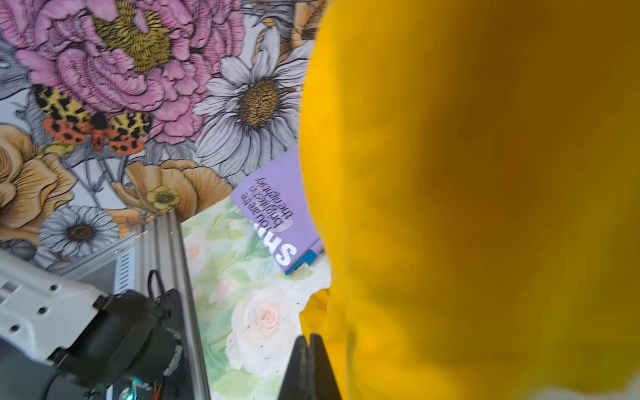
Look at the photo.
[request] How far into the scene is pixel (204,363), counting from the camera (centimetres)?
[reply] Somewhere near 33.6 cm.
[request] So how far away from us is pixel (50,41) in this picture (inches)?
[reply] 13.6 in from the camera.
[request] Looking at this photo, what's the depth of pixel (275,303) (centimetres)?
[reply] Around 37.0 cm.
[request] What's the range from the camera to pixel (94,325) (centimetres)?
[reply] 22.5 cm or so.
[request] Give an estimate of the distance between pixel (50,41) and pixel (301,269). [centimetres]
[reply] I get 48.1 cm.
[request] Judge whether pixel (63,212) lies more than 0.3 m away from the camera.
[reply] yes
